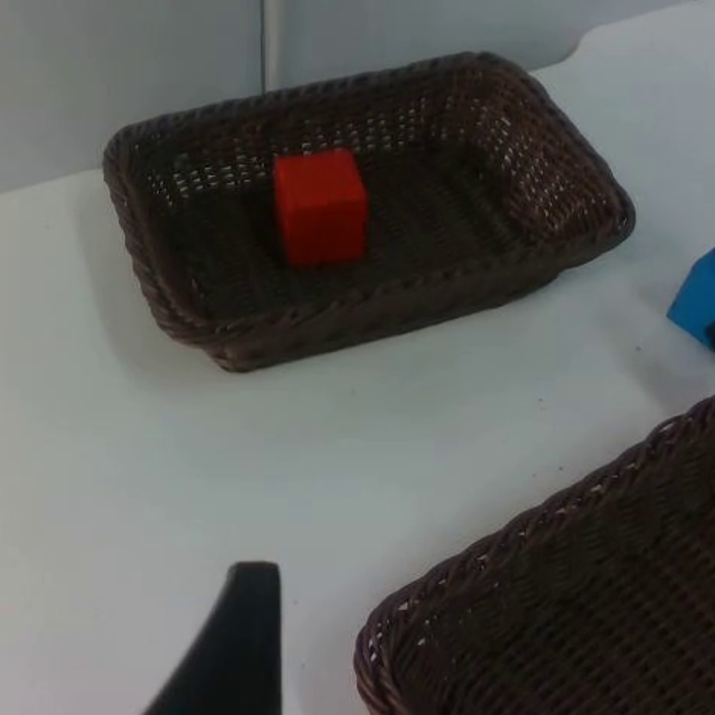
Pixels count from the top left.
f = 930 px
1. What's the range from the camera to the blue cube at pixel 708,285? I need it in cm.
55.8 cm.
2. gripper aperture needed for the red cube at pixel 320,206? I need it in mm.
56 mm.
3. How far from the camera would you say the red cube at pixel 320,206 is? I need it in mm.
561 mm.
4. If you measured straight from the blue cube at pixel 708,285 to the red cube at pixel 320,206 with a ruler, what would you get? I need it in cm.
23.3 cm.
